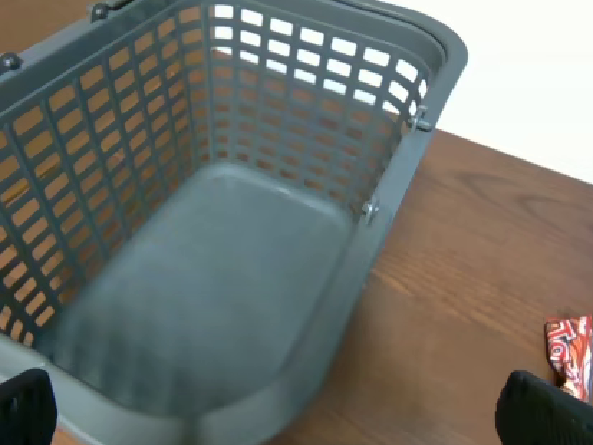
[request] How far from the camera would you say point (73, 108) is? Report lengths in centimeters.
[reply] 39.7
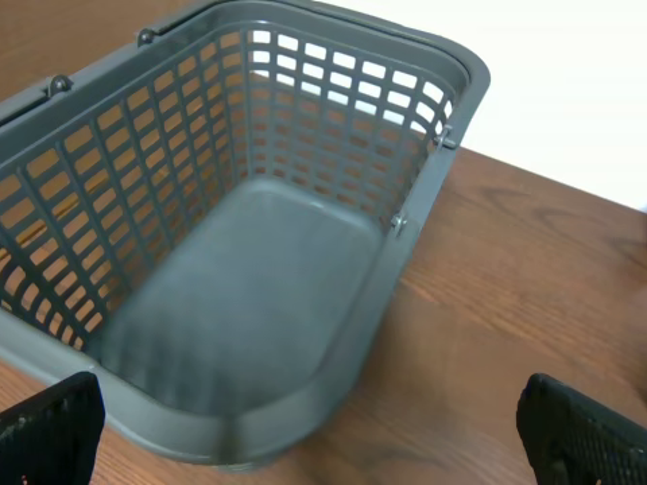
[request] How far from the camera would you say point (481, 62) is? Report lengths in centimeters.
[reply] 42.0
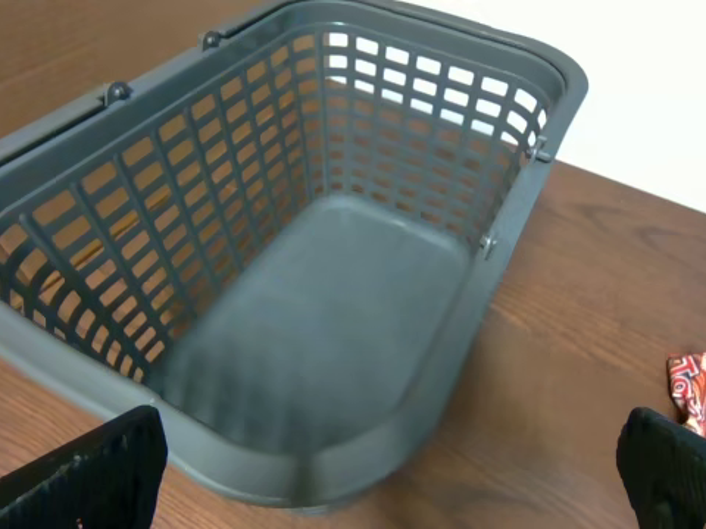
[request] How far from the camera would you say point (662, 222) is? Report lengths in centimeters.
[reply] 65.7
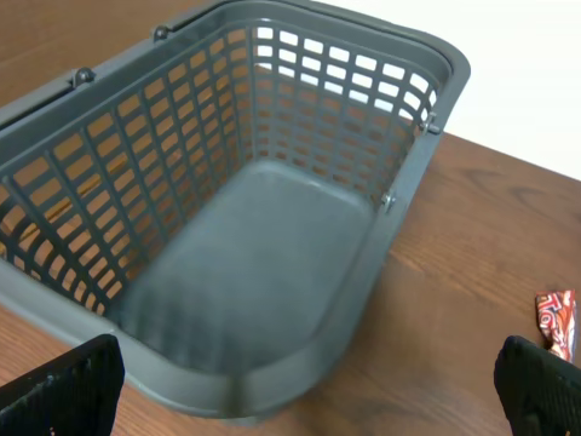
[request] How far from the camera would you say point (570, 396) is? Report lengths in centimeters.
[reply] 6.9
